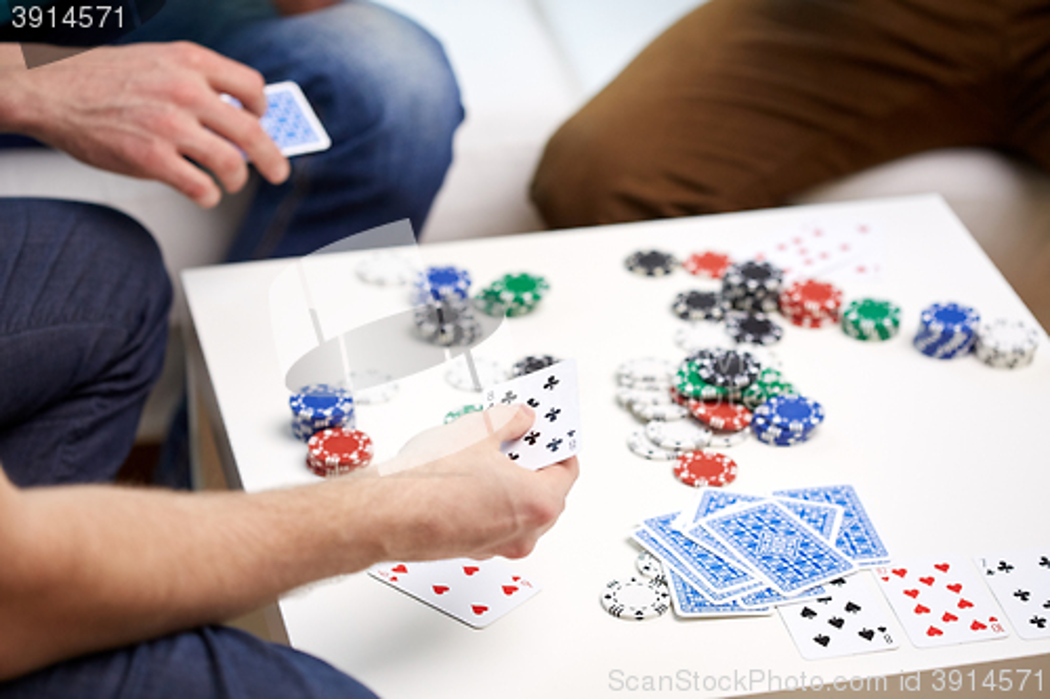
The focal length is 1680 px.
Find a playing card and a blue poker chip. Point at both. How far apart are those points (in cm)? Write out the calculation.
Playing card: pixel (460, 586), depth ≈ 91.7 cm
Blue poker chip: pixel (790, 414), depth ≈ 101.3 cm
Difference in the image plane ≈ 21.5 cm
Depth difference = 101.3 - 91.7 = 9.6 cm
Straight-line distance = √(difference in the image plane² + depth difference²) = √(21.5² + 9.6²) = 23.5 cm
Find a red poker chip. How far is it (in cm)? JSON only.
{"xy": [706, 469], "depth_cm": 99.0}
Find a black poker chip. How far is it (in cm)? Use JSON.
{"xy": [729, 368], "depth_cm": 104.8}
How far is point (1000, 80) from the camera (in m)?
1.343
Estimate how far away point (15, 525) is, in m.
0.728
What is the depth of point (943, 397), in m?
1.060
